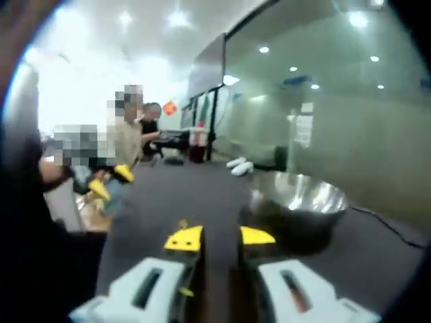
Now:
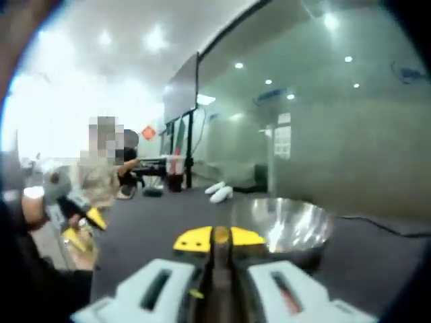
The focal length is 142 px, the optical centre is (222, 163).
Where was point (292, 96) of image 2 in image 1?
[316, 86]
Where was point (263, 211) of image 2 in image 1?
[285, 183]
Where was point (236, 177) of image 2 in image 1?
[256, 157]
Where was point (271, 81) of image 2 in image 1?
[295, 69]
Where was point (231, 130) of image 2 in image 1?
[255, 111]
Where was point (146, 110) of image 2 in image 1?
[167, 87]
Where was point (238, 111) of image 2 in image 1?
[262, 93]
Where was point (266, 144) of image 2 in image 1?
[288, 128]
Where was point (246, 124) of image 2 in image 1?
[269, 107]
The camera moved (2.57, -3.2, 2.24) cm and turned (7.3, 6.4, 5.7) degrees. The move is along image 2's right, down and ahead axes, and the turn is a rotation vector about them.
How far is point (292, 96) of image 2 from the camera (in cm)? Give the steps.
Match in image 1: (316, 86)
Lens distortion: too large to triangulate
Estimated depth ≈ 57.9 cm
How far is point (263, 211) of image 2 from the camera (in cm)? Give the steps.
Match in image 1: (285, 183)
Lens distortion: too large to triangulate
Estimated depth ≈ 28.5 cm
